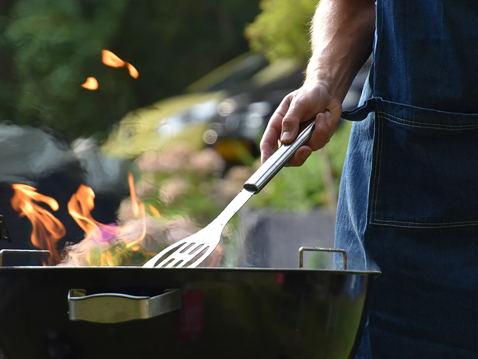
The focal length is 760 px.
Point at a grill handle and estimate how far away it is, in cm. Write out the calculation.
Location: (120, 305)
Edges: (69, 307), (180, 304)
Span in the image = sqrt((180 - 69)^2 + (307 - 304)^2) = 111 px
True span: about 13.7 cm
Depth = focal length * true span / span in the image = 760 * 13.7 / 111 = 93.8 cm
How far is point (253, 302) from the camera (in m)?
0.983
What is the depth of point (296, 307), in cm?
99.5
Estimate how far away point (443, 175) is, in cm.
125.3
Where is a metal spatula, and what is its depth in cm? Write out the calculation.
Location: (215, 229)
Edges: (148, 267), (313, 123)
Span in the image = sqrt((313 - 148)^2 + (267 - 123)^2) = 219 px
True span: about 32.9 cm
Depth = focal length * true span / span in the image = 760 * 32.9 / 219 = 114.2 cm
